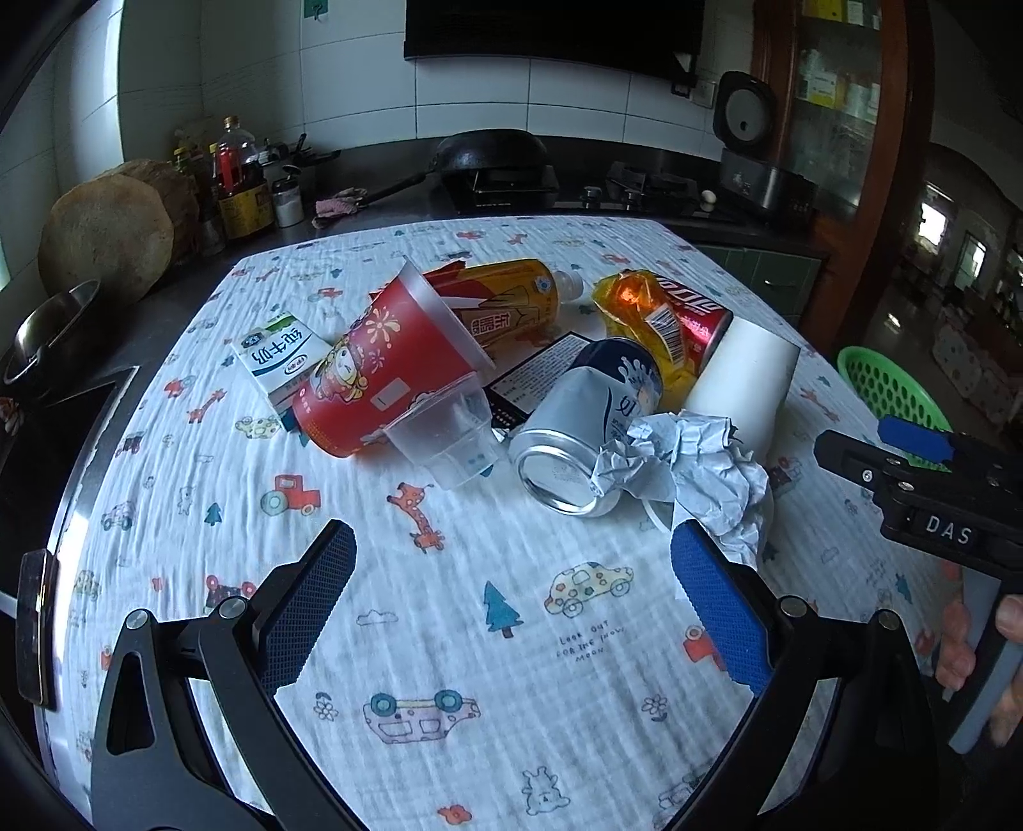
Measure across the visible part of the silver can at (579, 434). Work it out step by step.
True size ≈ 11.3 cm
Opposite edges: (549, 507), (619, 338)
Size in the image = √((619 - 549)² + (507 - 338)²) = 183 px
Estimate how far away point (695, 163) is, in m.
1.108
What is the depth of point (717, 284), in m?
0.481
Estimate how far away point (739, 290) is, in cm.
47.7
